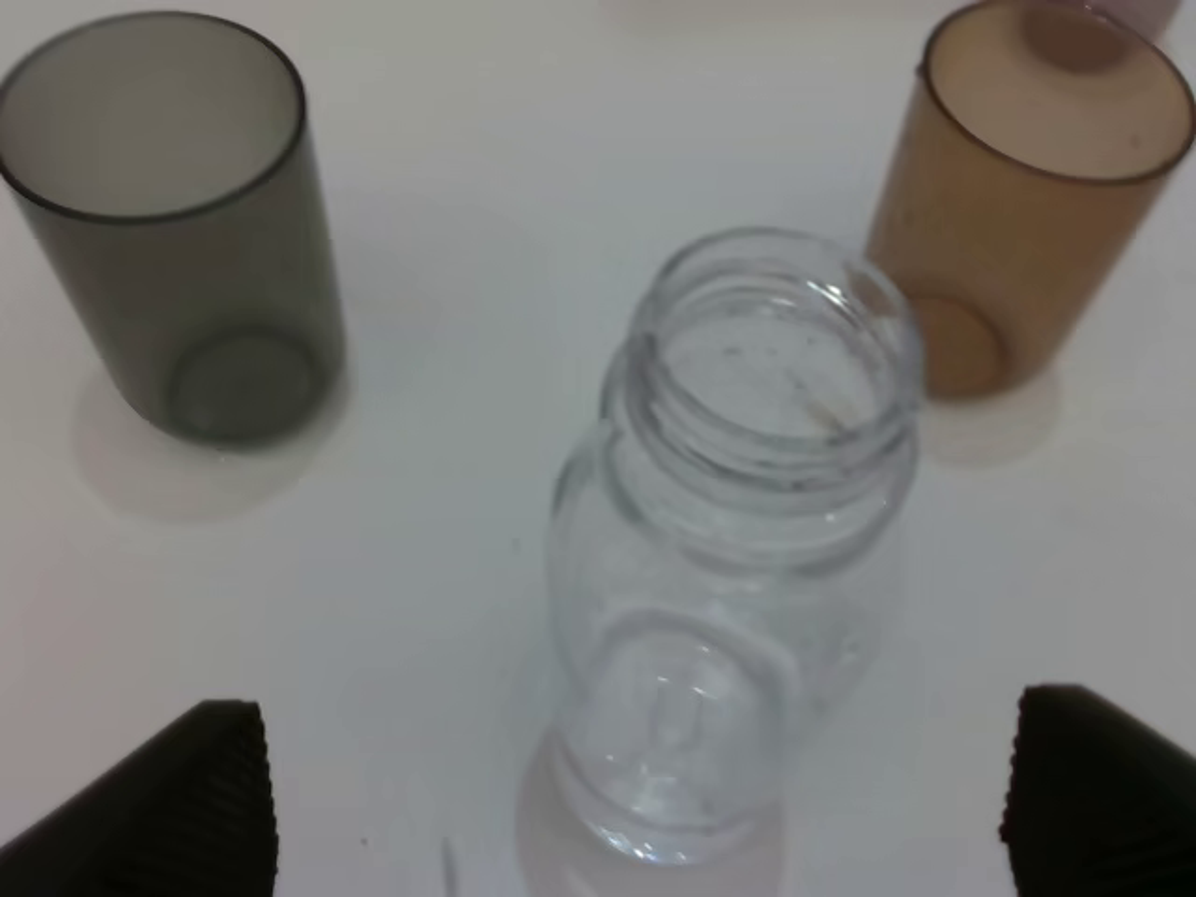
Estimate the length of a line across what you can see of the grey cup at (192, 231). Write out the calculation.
Real size ≈ 6.0 cm
Edge pixels: (47, 256), (323, 209)
Apparent size = √((323 - 47)² + (256 - 209)²) = 280 px
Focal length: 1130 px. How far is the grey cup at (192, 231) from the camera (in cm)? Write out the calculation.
Distance = focal length · real size / apparent size = 1130 · 6.0 / 280 = 24.2 cm
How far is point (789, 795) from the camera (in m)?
0.263
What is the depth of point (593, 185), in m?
0.375
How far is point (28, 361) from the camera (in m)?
0.322
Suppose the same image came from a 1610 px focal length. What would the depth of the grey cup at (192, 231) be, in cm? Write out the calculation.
Distance = focal length · real size / apparent size = 1610 · 6.0 / 280 = 34.5 cm
